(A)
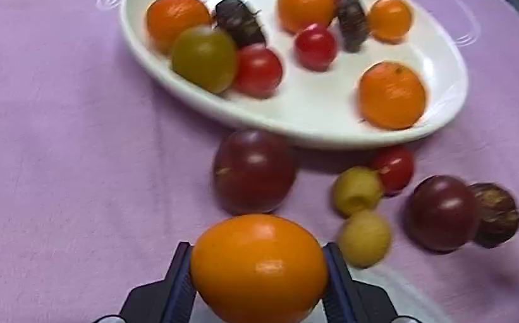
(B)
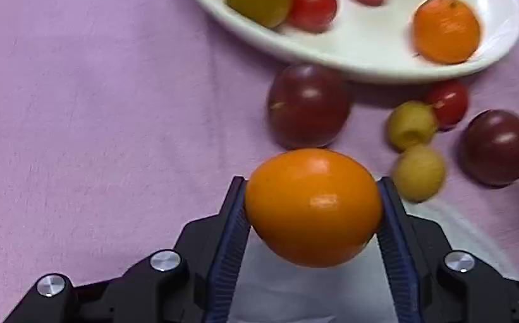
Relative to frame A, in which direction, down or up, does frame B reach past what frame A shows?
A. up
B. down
B
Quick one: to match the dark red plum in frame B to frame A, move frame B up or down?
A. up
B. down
B
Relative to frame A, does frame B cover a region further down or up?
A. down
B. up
A
